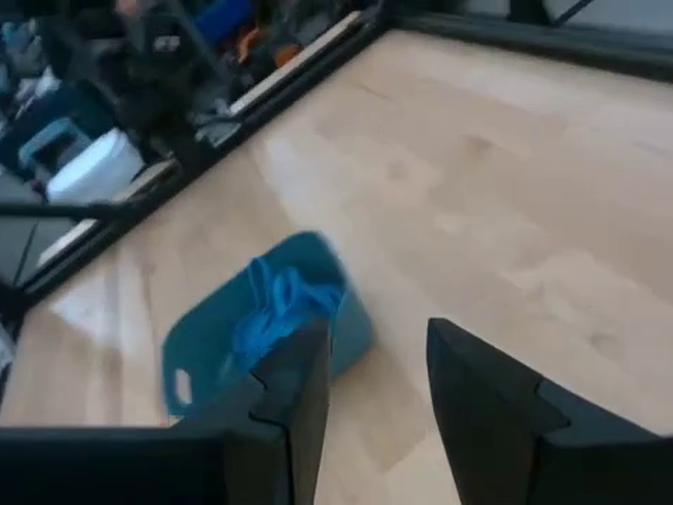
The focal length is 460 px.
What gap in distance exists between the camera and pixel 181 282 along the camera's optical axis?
1.730 feet

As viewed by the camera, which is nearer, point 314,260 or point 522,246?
point 522,246

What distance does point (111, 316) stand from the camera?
56.0 centimetres

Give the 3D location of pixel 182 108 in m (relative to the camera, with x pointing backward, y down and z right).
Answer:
(-0.651, -0.205, -0.219)

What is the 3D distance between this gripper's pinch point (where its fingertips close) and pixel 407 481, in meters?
0.187

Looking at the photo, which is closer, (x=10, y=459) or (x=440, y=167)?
(x=10, y=459)

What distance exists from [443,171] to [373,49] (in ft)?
1.199

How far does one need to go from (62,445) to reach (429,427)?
26.4cm

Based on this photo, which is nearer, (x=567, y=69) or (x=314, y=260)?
(x=314, y=260)

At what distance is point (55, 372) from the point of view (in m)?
0.541

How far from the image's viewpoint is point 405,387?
0.296 meters

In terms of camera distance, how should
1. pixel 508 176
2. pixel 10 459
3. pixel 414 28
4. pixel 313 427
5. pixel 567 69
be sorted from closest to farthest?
pixel 10 459 → pixel 313 427 → pixel 508 176 → pixel 567 69 → pixel 414 28

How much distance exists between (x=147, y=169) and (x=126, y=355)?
17.36 inches

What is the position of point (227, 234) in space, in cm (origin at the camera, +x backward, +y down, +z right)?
(-54.6, -2.1, -13.0)

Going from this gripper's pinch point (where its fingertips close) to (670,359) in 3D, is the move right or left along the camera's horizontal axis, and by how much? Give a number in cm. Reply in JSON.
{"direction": "right", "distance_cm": 16.0}

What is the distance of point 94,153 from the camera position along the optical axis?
2.334 metres

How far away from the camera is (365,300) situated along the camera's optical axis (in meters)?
0.365

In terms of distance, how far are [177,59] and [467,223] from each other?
403 millimetres

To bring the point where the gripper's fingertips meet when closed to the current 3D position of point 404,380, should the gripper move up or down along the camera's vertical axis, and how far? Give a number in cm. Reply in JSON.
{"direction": "down", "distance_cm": 6.5}

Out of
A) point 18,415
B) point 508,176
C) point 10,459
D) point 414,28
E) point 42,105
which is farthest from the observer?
point 42,105

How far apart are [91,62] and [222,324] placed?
0.296 m

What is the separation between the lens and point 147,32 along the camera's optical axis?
50.8 cm

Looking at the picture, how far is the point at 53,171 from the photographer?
97.82 inches

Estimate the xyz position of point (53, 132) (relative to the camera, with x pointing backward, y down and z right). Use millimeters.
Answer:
(-2419, -638, -1504)

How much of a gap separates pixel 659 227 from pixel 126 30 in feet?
1.749

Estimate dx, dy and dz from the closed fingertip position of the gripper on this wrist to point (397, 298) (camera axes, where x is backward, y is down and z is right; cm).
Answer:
(-24.1, 1.6, 3.6)

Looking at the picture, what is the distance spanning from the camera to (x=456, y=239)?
1.176ft
